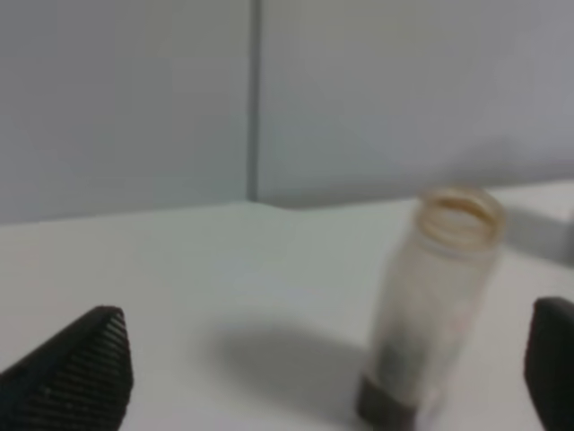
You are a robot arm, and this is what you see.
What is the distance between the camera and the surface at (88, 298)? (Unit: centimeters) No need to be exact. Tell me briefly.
39 cm or so.
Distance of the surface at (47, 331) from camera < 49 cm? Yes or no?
Yes
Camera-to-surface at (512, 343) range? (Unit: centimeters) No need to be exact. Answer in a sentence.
I'd estimate 39 cm.
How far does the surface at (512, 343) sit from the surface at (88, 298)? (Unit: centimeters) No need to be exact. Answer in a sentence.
I get 30 cm.
